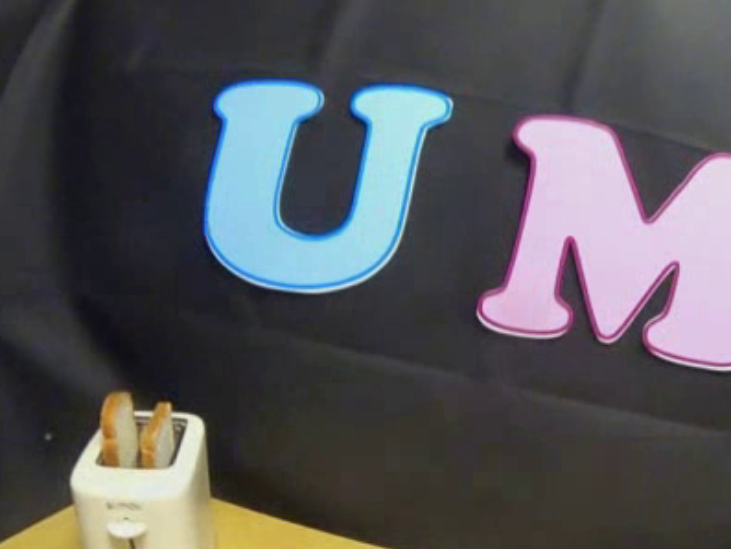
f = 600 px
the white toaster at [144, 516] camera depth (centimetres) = 47.3
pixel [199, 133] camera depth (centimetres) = 82.0
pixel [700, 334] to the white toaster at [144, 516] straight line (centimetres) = 65.6
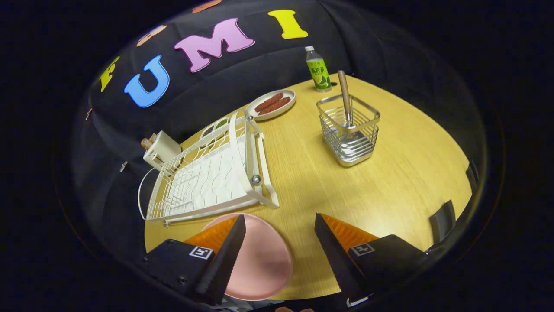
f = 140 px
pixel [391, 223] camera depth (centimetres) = 13.6
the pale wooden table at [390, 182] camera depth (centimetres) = 17.7
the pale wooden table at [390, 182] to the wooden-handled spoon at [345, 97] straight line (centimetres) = 18.2
